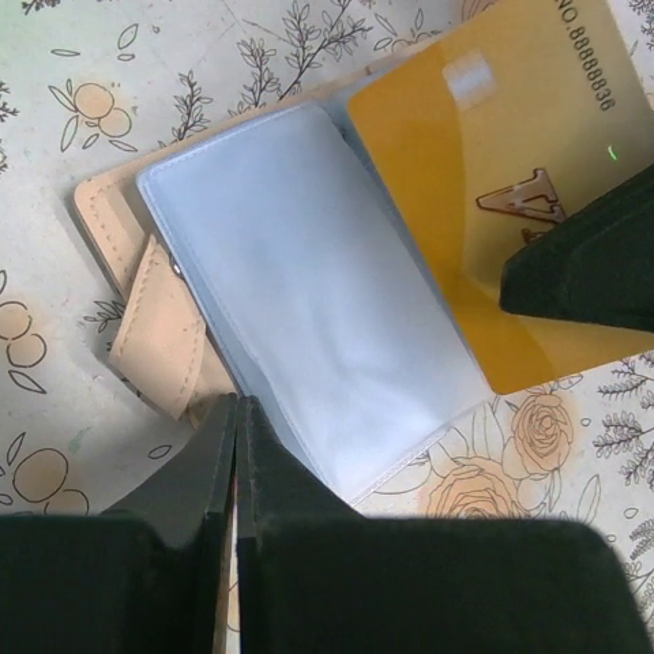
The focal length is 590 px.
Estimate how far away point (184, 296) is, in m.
0.147
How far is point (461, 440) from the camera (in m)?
0.181
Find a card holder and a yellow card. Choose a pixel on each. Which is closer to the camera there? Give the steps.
Card holder: at (278, 221), depth ≈ 15.8 cm
Yellow card: at (506, 126), depth ≈ 12.9 cm
Compare the depths: 12.9 < 15.8
Answer: yellow card
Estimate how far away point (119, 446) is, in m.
0.143
